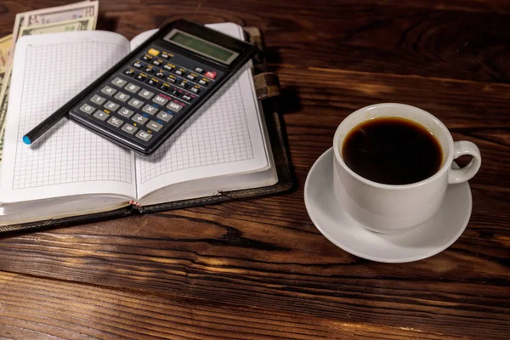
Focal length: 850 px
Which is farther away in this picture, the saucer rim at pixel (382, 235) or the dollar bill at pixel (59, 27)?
The dollar bill

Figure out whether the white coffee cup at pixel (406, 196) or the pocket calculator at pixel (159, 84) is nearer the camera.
The white coffee cup

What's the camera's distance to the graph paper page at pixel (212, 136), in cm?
About 65.2 centimeters

